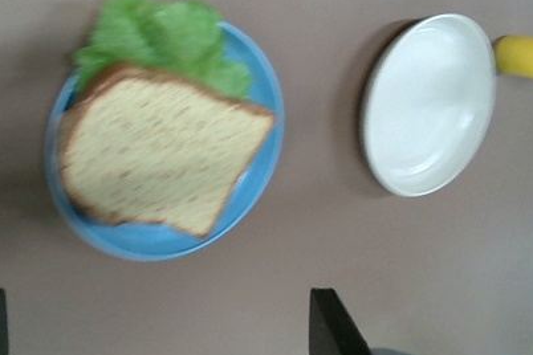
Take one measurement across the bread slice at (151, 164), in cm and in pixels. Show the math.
True size ~ 11.4 cm
Opposite edges: (130, 221), (184, 78)
Size in the image = sqrt((184 - 130)**2 + (221 - 78)**2) = 153 px
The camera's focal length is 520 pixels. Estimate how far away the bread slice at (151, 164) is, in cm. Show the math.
Depth = focal length * true size / size in the image = 520 * 11.4 / 153 = 38.7 cm
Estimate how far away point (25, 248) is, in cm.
39.2
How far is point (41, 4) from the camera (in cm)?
35.9
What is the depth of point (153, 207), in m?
0.380
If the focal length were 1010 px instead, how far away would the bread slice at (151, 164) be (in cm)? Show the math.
Depth = focal length * true size / size in the image = 1010 * 11.4 / 153 = 75.3 cm
